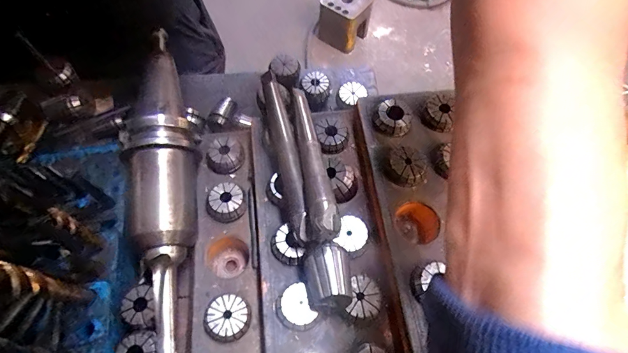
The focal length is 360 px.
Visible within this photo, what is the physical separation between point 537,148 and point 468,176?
0.03 meters

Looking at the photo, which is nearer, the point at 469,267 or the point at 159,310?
the point at 469,267

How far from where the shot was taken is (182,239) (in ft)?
0.86

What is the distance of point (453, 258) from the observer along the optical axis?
0.443 ft

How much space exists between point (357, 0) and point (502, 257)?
4.754ft

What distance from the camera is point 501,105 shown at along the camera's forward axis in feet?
0.47

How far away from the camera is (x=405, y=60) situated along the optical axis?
1468mm

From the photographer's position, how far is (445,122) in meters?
0.29

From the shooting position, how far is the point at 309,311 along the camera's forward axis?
0.24 meters

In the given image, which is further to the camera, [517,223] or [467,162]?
[467,162]

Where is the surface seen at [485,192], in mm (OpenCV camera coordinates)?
(63, 6, 132)

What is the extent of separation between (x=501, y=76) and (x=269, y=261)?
0.636 ft

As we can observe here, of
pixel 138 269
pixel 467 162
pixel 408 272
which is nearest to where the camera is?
pixel 467 162

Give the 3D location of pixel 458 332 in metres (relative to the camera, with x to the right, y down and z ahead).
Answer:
(0.044, 0.048, 0.110)

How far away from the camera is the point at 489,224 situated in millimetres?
125

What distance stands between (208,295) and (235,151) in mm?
121

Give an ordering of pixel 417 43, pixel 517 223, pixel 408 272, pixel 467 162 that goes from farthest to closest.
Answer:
pixel 417 43 > pixel 408 272 > pixel 467 162 > pixel 517 223

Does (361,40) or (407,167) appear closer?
(407,167)

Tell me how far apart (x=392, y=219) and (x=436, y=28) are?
145.2 cm

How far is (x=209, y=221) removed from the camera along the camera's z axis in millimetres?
298

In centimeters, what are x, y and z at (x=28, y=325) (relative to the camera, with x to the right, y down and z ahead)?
(-19.2, 10.1, 24.3)

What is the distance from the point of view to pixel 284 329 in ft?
0.81

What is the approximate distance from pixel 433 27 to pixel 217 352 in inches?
61.55
